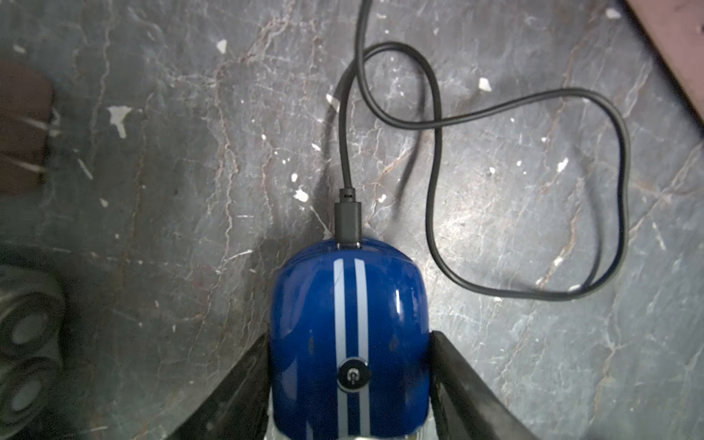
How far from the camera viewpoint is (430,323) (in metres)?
0.11

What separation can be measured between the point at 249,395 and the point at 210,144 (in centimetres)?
8.3

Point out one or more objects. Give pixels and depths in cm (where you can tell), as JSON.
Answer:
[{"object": "electric shaver", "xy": [348, 323], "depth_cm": 7.4}, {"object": "black plug", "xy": [347, 220]}]

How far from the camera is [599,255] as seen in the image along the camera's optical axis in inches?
4.34

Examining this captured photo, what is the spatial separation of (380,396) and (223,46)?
0.12 m

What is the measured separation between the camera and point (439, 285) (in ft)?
0.35

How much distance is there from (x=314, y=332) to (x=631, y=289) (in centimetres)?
14.6

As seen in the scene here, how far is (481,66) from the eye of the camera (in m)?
0.10

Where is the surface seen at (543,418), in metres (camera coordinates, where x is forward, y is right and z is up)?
(0.118, 0.093, -0.094)

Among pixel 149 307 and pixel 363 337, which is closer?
pixel 363 337

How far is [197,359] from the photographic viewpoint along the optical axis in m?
0.10

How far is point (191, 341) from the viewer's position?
102 mm

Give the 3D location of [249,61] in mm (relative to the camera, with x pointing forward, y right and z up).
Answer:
(92, -38, 52)

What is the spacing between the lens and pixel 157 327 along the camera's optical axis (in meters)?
0.10

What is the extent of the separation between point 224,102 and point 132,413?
0.419 ft

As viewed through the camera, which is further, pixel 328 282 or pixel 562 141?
pixel 562 141

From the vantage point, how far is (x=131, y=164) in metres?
0.09
